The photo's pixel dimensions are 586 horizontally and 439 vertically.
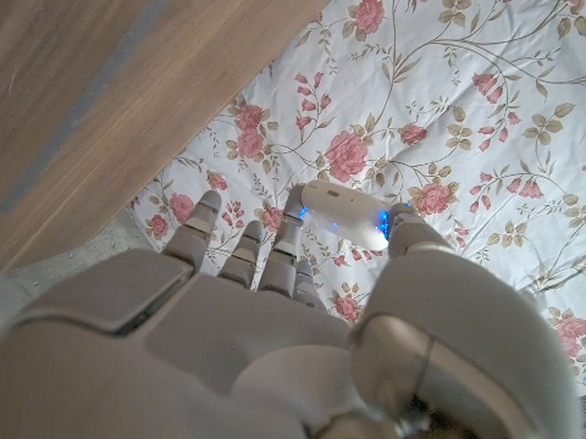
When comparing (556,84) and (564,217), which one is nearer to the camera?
(556,84)

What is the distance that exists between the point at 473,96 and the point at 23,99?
58.2cm

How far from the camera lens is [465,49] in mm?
436

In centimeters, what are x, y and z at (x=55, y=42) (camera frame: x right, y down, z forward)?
(-18.8, -13.0, 22.3)

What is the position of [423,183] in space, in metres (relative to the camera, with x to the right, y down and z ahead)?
(0.242, -0.061, 0.500)

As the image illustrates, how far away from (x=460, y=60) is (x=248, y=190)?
0.436 meters

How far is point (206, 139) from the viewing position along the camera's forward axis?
1.868ft

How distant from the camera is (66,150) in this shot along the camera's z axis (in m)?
0.337

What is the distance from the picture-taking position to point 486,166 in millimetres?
474

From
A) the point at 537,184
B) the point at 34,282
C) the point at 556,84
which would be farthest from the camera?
the point at 34,282

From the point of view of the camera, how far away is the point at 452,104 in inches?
18.20

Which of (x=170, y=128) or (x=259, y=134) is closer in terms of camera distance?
(x=170, y=128)

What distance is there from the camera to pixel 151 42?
0.935ft

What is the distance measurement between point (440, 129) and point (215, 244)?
502mm

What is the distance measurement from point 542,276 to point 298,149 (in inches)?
20.16

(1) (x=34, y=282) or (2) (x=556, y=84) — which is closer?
(2) (x=556, y=84)

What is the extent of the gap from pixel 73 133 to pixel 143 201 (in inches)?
12.96

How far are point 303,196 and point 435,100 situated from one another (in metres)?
0.421

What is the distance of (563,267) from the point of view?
1.588 feet

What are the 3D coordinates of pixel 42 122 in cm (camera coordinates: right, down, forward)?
(-25.0, -8.9, 27.9)

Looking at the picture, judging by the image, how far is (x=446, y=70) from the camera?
450 millimetres

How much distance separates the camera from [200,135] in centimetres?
56.7

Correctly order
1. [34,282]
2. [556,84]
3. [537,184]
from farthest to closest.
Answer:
1. [34,282]
2. [537,184]
3. [556,84]
